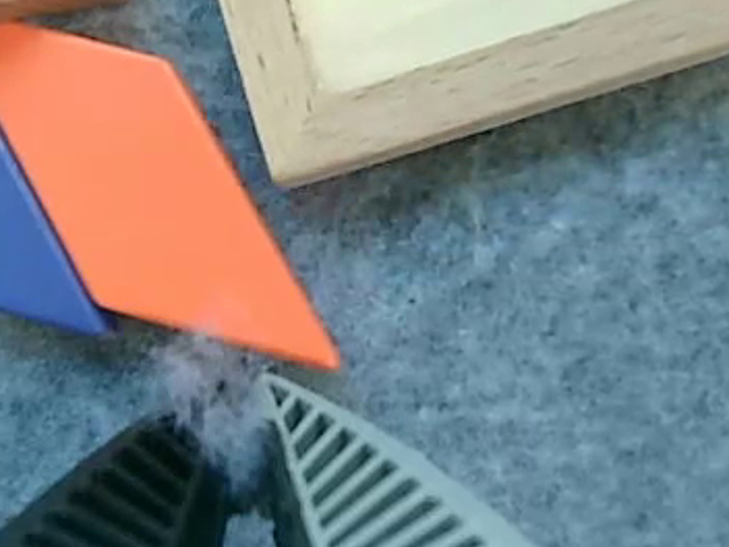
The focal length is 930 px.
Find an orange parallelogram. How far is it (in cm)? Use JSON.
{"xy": [166, 237], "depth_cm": 12.6}
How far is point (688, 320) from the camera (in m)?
0.129
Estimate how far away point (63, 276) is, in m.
0.127
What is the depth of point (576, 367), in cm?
13.0
